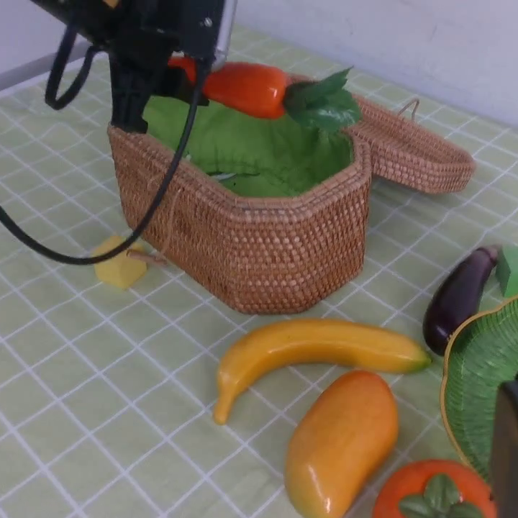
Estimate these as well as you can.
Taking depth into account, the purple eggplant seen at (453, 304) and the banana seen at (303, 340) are 5.4 in apart.
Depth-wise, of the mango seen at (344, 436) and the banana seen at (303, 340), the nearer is the mango.
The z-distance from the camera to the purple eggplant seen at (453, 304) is 22.6 in.
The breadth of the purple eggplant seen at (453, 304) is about 1.5 in.
